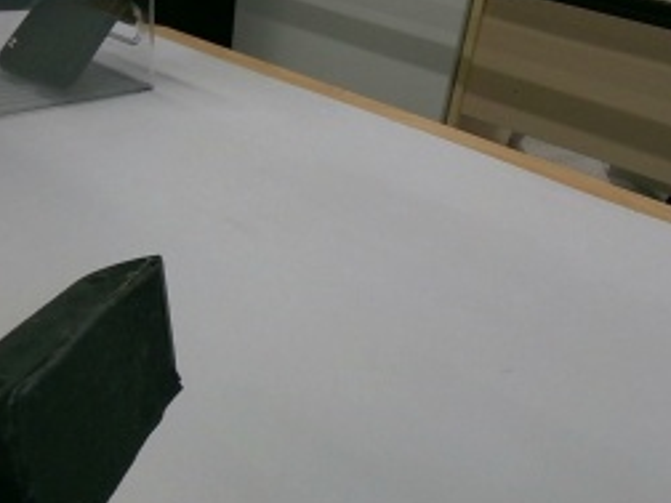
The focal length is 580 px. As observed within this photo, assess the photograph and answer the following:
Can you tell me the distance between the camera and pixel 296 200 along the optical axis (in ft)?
1.091

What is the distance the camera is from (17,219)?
281mm

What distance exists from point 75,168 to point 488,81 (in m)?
1.312

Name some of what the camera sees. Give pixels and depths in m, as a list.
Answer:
- case [62,35]: 0.385 m

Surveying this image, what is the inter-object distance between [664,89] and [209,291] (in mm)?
1303

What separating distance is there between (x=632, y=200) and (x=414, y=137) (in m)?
0.184

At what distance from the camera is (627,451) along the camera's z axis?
199 millimetres

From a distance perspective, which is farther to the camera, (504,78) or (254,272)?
(504,78)

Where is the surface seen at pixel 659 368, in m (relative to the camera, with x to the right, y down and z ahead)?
(0.141, 0.051, 0.241)

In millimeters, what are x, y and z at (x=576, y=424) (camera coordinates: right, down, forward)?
(90, 64, 209)

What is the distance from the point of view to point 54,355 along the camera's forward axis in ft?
0.216

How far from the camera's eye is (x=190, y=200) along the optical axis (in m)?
0.318

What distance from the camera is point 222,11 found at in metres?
1.527

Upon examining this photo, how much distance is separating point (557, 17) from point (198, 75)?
108.8 centimetres

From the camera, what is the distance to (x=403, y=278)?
27.8 centimetres

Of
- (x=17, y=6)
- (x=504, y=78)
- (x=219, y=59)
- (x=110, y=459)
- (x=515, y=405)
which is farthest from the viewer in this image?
(x=504, y=78)

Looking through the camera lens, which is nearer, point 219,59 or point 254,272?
point 254,272

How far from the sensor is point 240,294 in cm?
25.4
